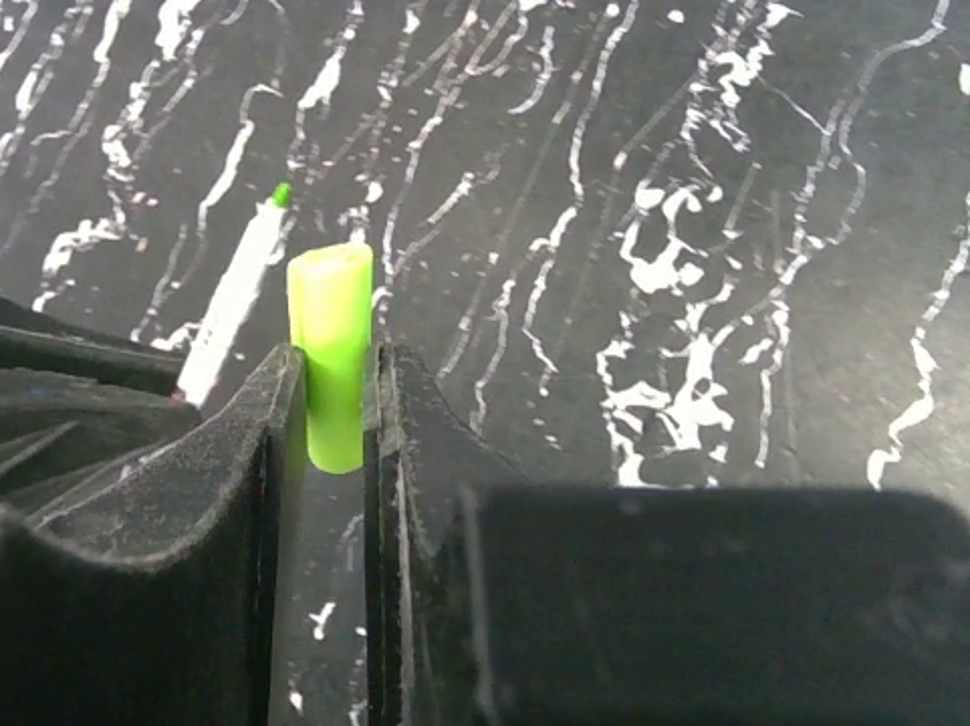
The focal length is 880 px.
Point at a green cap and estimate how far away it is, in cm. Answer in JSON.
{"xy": [329, 283], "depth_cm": 13.7}
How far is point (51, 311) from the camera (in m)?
0.497
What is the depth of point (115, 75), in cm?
51.4
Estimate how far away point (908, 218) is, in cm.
28.2
